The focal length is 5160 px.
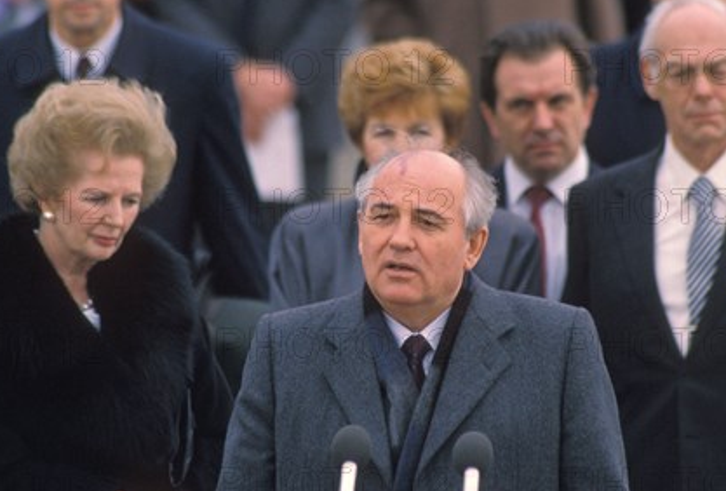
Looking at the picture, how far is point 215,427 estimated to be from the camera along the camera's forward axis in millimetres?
12758

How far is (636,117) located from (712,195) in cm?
204

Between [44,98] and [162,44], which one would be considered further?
[162,44]

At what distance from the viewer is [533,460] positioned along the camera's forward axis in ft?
34.2

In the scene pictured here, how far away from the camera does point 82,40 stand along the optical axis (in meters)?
14.8

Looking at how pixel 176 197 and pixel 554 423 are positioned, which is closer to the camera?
pixel 554 423

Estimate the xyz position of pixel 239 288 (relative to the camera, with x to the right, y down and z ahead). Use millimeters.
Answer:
(-347, 120, 14494)

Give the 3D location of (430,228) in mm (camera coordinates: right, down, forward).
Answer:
(142, -35, 10792)

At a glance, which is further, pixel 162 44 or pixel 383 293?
pixel 162 44

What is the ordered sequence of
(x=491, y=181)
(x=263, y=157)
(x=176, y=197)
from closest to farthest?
1. (x=491, y=181)
2. (x=176, y=197)
3. (x=263, y=157)

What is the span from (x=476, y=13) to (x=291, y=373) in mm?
7605

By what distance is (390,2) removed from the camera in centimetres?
1839

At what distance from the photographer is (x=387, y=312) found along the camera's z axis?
428 inches

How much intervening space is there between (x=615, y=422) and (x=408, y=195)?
67 cm

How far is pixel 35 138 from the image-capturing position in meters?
12.4

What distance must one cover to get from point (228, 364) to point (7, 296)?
5.28 ft

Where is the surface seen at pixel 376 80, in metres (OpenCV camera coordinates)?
(0.04, -0.45, 14.08)

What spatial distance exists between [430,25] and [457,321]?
755cm

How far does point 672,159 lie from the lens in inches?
533

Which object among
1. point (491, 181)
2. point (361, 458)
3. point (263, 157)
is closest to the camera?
point (361, 458)

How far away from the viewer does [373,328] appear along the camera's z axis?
35.4 feet

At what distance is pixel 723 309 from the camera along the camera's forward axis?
42.5 ft

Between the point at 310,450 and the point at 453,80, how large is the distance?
12.6ft
